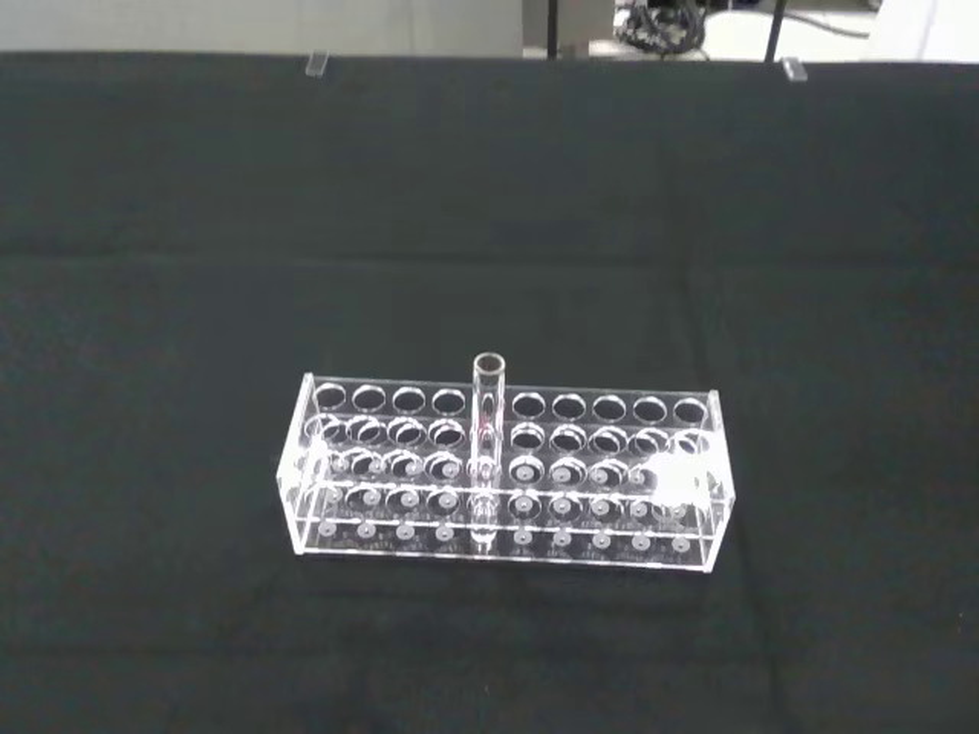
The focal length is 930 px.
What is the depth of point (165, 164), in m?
0.867
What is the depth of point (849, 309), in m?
0.728
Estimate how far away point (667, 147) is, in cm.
89.0
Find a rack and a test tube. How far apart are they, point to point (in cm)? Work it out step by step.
Rack: pixel (612, 528), depth ≈ 54.4 cm
Test tube: pixel (487, 444), depth ≈ 51.0 cm
Gap across the image ≈ 8.9 cm
Depth gap = 54.4 - 51.0 = 3.4 cm
Straight-line distance = √(gap across the image² + depth gap²) = √(8.9² + 3.4²) = 9.5 cm
